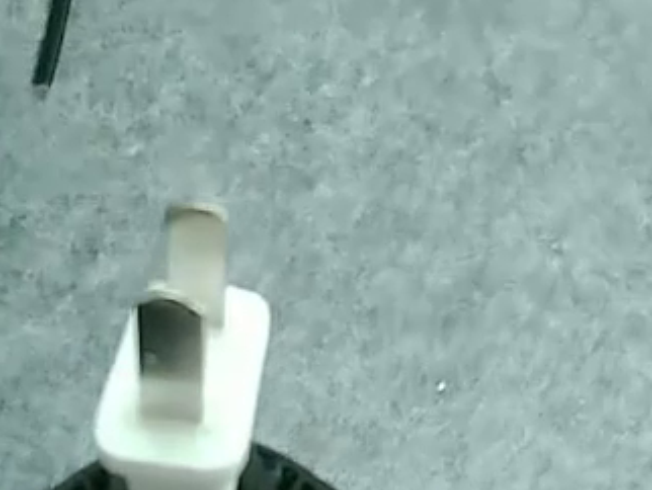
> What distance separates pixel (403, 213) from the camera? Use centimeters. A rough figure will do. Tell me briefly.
Pixel (403, 213) is at a depth of 25 cm.
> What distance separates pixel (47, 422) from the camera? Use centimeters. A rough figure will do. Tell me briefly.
Pixel (47, 422) is at a depth of 22 cm.
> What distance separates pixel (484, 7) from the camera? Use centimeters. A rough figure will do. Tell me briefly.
Pixel (484, 7) is at a depth of 27 cm.
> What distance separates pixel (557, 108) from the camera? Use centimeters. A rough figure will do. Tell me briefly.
Pixel (557, 108) is at a depth of 27 cm.
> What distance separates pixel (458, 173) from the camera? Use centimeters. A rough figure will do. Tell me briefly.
Pixel (458, 173) is at a depth of 26 cm.
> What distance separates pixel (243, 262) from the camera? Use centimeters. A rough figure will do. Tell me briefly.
Pixel (243, 262) is at a depth of 24 cm.
